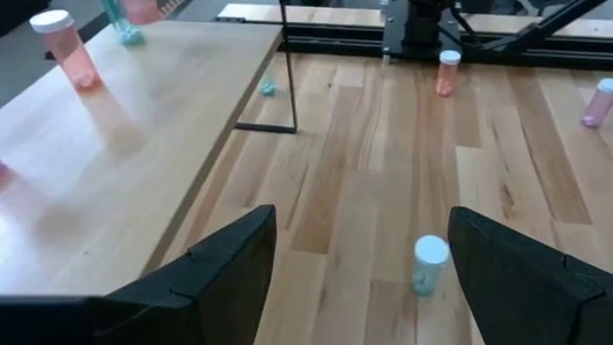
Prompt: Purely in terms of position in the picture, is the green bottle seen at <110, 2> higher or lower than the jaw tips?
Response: In the picture, the green bottle seen at <110, 2> appears higher than the jaw tips.

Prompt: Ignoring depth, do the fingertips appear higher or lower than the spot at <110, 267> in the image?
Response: In the image, the fingertips appear higher than the spot at <110, 267>.

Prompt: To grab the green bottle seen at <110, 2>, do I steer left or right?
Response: My answer: left.

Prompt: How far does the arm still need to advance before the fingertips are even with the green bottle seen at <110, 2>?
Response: Around 0.279 meters forward.

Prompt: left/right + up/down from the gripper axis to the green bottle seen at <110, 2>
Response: Shift 0.222 meters left and 0.075 meters up.

